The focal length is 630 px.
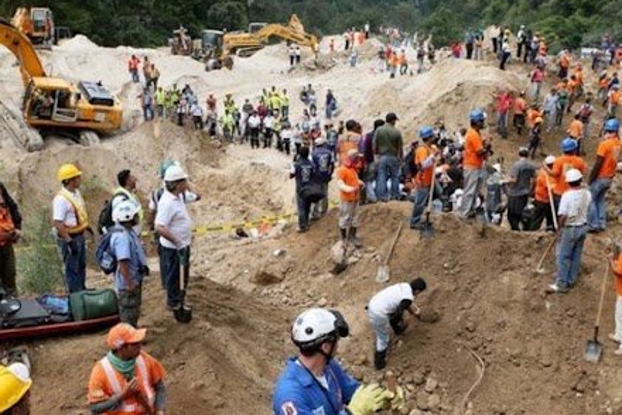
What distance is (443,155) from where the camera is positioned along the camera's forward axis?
12741 millimetres

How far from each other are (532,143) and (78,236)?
12919 mm

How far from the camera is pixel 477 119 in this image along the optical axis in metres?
9.92

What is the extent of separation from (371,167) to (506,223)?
311 cm

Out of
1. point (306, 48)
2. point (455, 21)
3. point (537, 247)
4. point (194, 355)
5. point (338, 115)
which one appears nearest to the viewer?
point (194, 355)

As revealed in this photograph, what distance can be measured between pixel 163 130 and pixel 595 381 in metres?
17.0

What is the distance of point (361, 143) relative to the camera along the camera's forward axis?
1199cm

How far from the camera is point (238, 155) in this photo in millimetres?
22074

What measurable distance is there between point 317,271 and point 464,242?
2.61 m

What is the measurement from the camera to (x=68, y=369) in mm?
6633

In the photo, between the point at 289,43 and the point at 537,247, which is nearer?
the point at 537,247

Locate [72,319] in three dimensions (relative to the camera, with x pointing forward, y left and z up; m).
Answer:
(7.05, 2.69, -1.27)

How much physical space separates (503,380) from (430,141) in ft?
13.5

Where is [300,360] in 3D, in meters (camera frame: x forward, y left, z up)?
(3.66, 0.06, -0.89)

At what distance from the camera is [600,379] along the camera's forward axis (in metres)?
7.82

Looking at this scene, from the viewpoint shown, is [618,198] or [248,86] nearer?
[618,198]

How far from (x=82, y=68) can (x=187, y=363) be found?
26098mm

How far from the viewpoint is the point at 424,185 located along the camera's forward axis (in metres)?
9.98

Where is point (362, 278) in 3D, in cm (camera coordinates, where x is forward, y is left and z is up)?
(1035, -84, -117)

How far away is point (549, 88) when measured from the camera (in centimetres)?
2396

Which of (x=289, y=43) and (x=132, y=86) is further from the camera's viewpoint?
(x=289, y=43)

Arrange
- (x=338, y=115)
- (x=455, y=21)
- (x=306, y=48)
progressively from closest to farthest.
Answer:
(x=338, y=115) < (x=306, y=48) < (x=455, y=21)

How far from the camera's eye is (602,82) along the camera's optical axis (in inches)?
940
